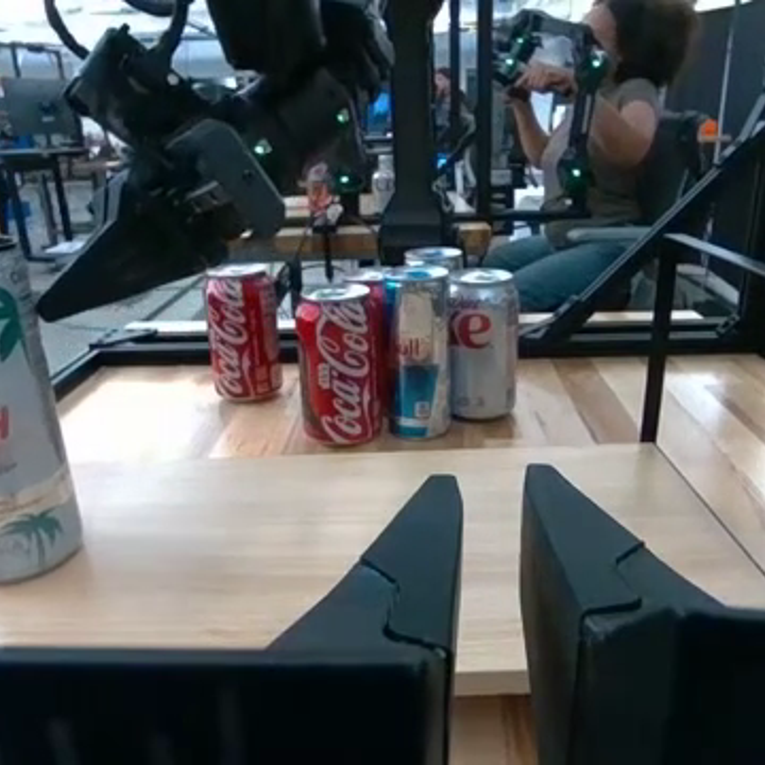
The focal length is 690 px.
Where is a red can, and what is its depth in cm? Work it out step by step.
Position in the image: (241, 298)
Edge pixels: (238, 267), (248, 400)
Span in the image = √((248 - 238)² + (400 - 267)²) = 133 px
Physical span ≈ 12.7 cm
Distance = focal length × physical span / span in the image = 690 × 12.7 / 133 = 65.9 cm
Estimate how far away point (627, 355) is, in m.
0.77
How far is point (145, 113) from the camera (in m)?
0.34
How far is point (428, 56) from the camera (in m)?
0.64
